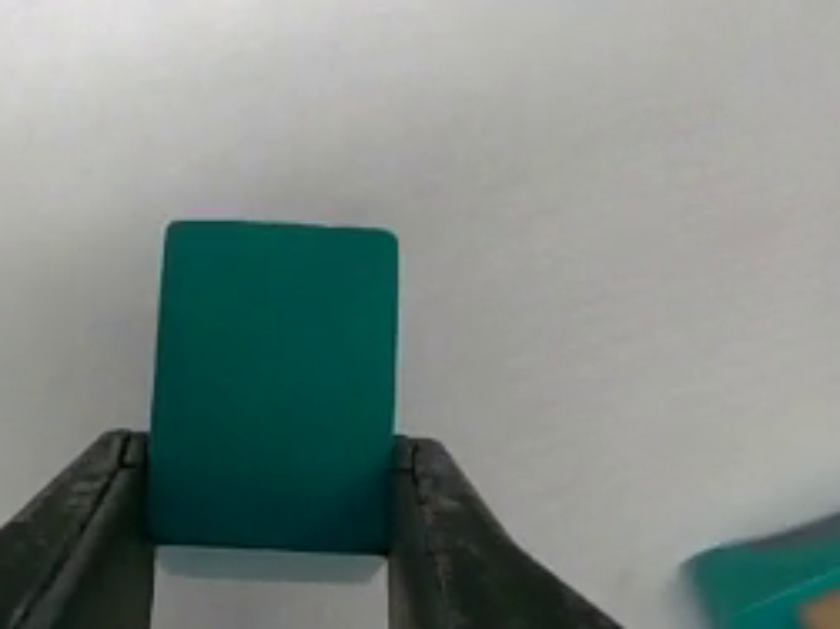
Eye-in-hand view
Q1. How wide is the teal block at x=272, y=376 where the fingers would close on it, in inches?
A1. 1.0 inches

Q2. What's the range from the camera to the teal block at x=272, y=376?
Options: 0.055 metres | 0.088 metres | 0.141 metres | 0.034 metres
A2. 0.141 metres

